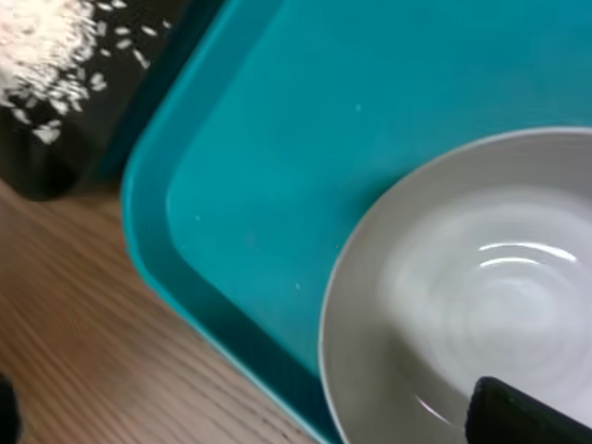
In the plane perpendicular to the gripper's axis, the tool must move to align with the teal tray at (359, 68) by 4.6 centimeters to the right and 5.2 centimeters up.
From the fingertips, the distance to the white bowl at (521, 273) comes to 11.9 centimeters.
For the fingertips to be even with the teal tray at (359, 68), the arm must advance 12.2 centimeters.
